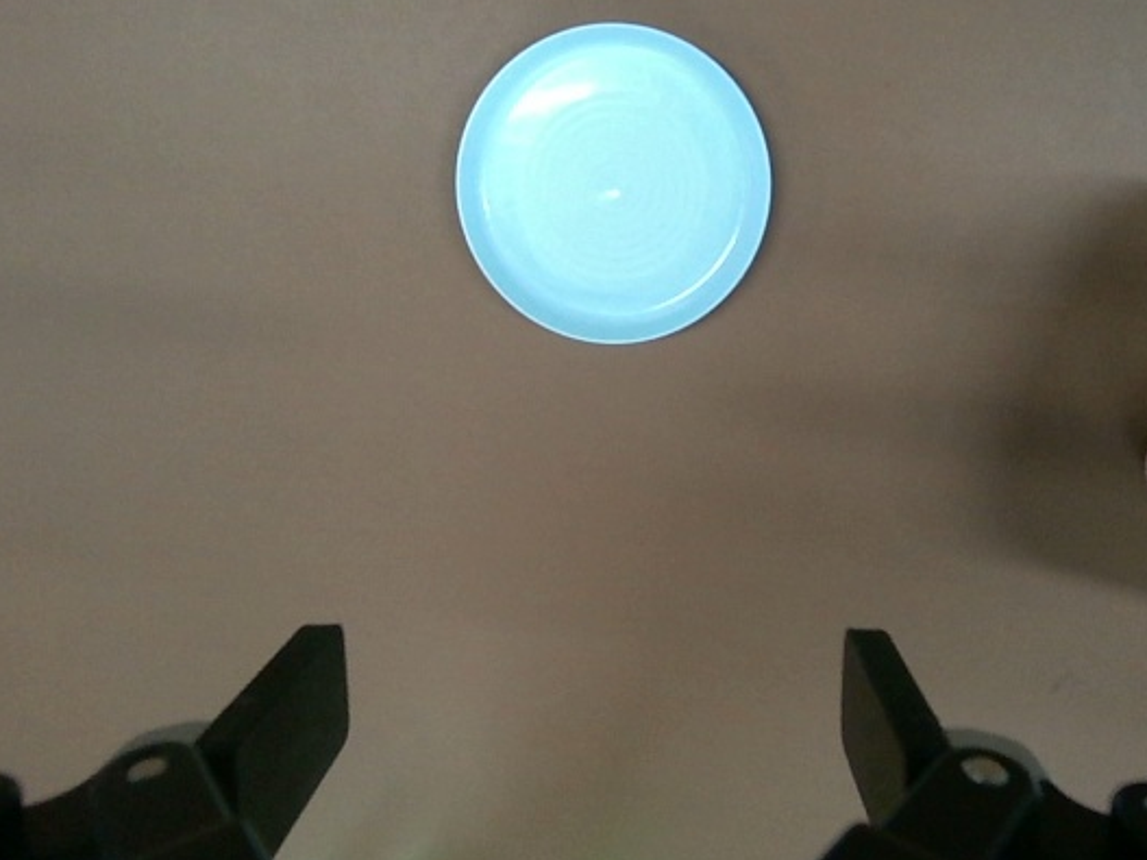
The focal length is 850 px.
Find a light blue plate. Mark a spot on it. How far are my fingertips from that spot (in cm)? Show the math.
Where the fingertips would meet: at (593, 676), depth ≈ 16.4 cm
Light blue plate: at (612, 164), depth ≈ 50.4 cm
Forward = object depth - fingertip depth = 50.4 - 16.4 = 34.0 cm
Right of the fingertips ≈ -1.0 cm
Down from the fingertips ≈ -17.8 cm
Straight-line distance = √(forward² + right² + down²) = √(34.0² + (-1.0)² + (-17.8)²) = 38.4 cm
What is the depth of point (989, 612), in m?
0.570
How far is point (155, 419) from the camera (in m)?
0.567
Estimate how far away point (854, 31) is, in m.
0.484
